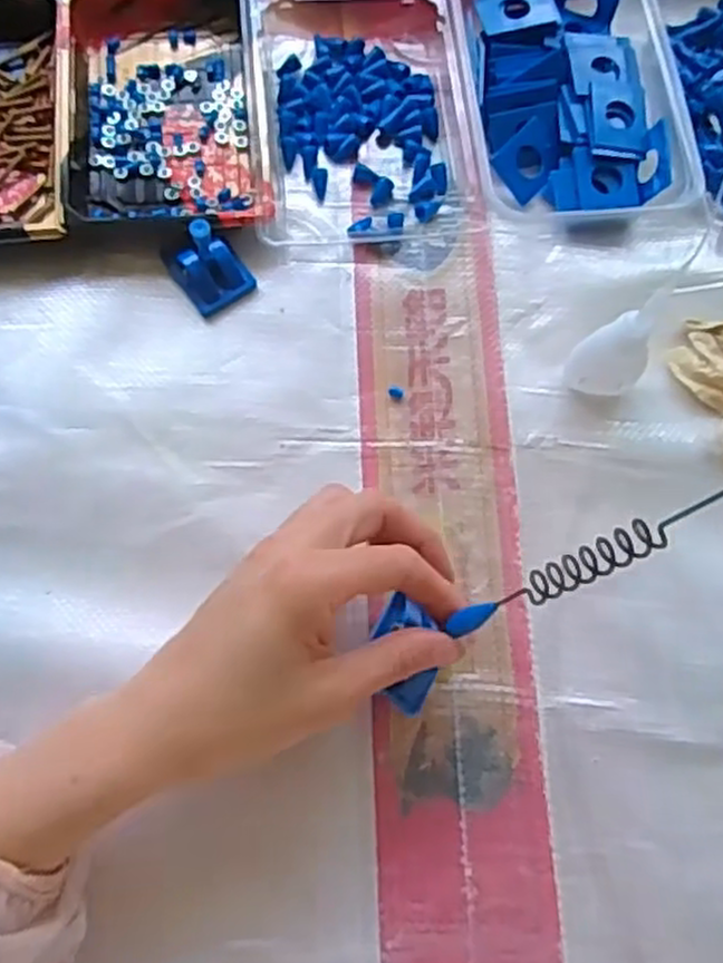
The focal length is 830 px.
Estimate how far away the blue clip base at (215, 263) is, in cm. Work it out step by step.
Edge pixels: (188, 223), (247, 299)
Physical size: about 4.8 cm
Size in the image = sqrt((247 - 188)^2 + (299 - 223)^2) = 96 px
Distance from the camera = focal length * physical size / size in the image = 830 * 4.8 / 96 = 41.5 cm
